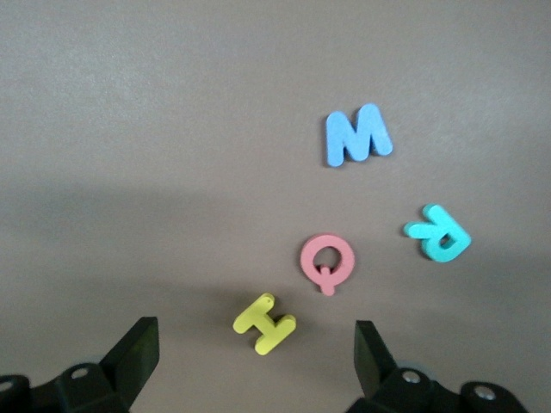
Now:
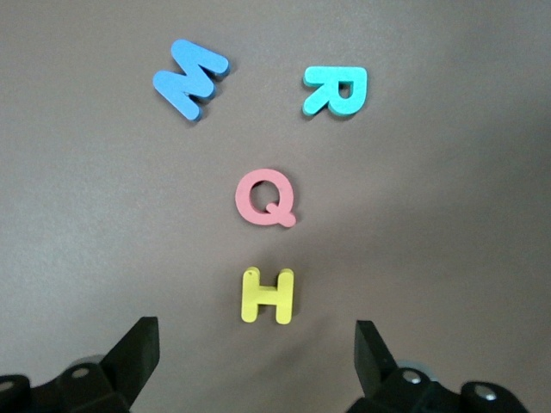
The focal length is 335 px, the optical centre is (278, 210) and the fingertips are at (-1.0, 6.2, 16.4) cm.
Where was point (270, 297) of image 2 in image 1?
[265, 327]
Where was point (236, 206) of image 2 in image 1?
[302, 248]
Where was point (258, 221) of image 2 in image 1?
[307, 272]
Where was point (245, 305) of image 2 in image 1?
[244, 318]
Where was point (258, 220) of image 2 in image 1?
[308, 271]
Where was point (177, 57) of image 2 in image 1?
[362, 115]
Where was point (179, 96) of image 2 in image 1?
[337, 142]
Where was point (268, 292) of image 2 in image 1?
[267, 323]
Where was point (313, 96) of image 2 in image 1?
[422, 227]
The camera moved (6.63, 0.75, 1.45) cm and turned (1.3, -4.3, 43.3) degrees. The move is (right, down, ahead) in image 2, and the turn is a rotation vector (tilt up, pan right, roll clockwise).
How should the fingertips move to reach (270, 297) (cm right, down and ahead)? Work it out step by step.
In image 1: (265, 327)
Lens distortion: small
With the camera's turn undone = (265, 327) rotated by (-1.3, 4.3, -43.3) degrees = (376, 304)
Disparity in x = 376 − 270 = 106 px
Pixels from centre = 376 − 278 = 98 px
Depth = (focal length × move right − pixels from centre × move ahead) / disparity = (335 × 6.63 − 98 × 1.45) / 106 = (2221.05 − 142.1) / 106 = 2078.95 / 106 = 19.6 cm
Right of the camera = (x − centre x) × depth / focal length = (270 − 278) × 19.6 / 335 = -0.5 cm
Down from the camera = (y − centre y) × depth / focal length = (297 − 210) × 19.6 / 335 = 5.1 cm
Offset = (right, down, depth) − fingertips = (-0.5, 5.1, 19.6) − (-1.0, 6.2, 16.4) = (0.5, -1.1, 3.2) cm
If I closed now, would that point be between the fingertips? no
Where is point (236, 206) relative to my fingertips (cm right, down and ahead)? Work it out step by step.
In image 1: (302, 248)
Lens distortion: small
With the camera's turn undone = (302, 248) rotated by (-1.3, 4.3, -43.3) degrees = (348, 219)
Disparity in x = 348 − 236 = 112 px
Pixels from centre = 348 − 278 = 70 px
Depth = (focal length × move right − pixels from centre × move ahead) / disparity = (335 × 6.63 − 70 × 1.45) / 112 = (2221.05 − 101.5) / 112 = 2119.55 / 112 = 18.9 cm
Right of the camera = (x − centre x) × depth / focal length = (236 − 278) × 18.9 / 335 = -2.4 cm
Down from the camera = (y − centre y) × depth / focal length = (206 − 210) × 18.9 / 335 = -0.2 cm
Offset = (right, down, depth) − fingertips = (-2.4, -0.2, 18.9) − (-1.0, 6.2, 16.4) = (-1.4, -6.4, 2.5) cm
If I closed now, would that point be between the fingertips? no
